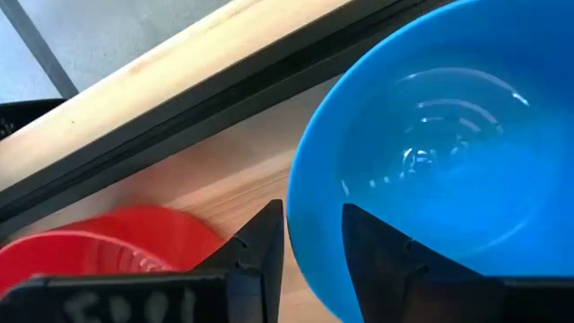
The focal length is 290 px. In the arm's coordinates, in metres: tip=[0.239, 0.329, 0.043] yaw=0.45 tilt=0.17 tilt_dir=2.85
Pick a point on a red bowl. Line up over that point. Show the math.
Red bowl: pixel (100, 251)
Going straight down, the gripper lands at: (316, 214)
Offset right in the image ≈ -0.123 m
Offset up in the image ≈ -0.043 m
Image right, in the arm's axes = (cos(yaw), sin(yaw)) = (cos(0.45), sin(0.45)) = (0.900, 0.435)
Image up, in the arm's axes = (-sin(yaw), cos(yaw)) = (-0.435, 0.900)
Move = offset right × image right + offset up × image up = -0.123 × (0.900, 0.435) + (-0.043) × (-0.435, 0.900) = (-0.092, -0.092) m
Target = tip + move = (0.239, 0.329) + (-0.092, -0.092) = (0.147, 0.237) m
Length of the move = √((-0.092)² + (-0.092)²) = 0.130 m
Lined up to begin with (within 0.02 m)? 0.130 ≥ 0.02, so no
